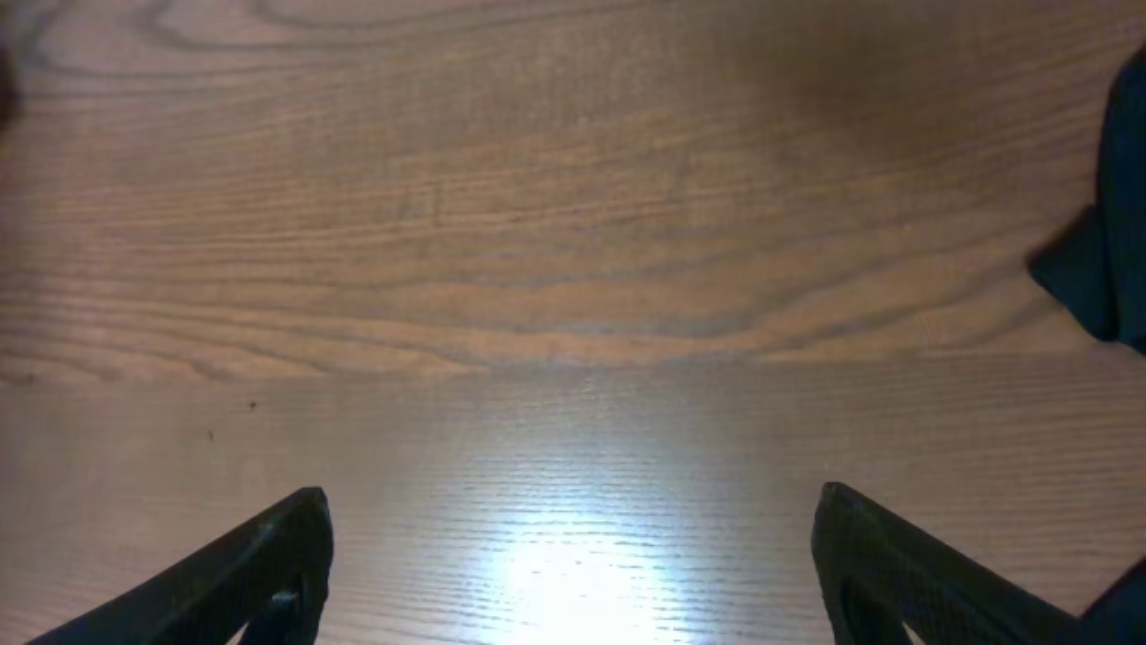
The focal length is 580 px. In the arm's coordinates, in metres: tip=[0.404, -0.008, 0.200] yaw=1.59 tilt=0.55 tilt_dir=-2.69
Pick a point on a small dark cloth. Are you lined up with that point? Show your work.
Small dark cloth: at (1087, 267)
Where the gripper would land: (672, 414)
Error right in the image ≈ 0.177 m
Error up in the image ≈ 0.069 m
Image right, in the arm's axes = (cos(yaw), sin(yaw)) = (cos(1.59), sin(1.59)) = (-0.019, 1.000)
Image up, in the arm's axes = (-sin(yaw), cos(yaw)) = (-1.000, -0.019)
Move = error right × image right + error up × image up = 0.177 × (-0.019, 1.000) + 0.069 × (-1.000, -0.019) = (-0.072, 0.176) m
Target = tip + move = (0.404, -0.008) + (-0.072, 0.176) = (0.332, 0.168) m
Length of the move = √((-0.072)² + 0.176²) = 0.190 m
Lined up (within 0.02 m)? 0.190 ≥ 0.02, so no
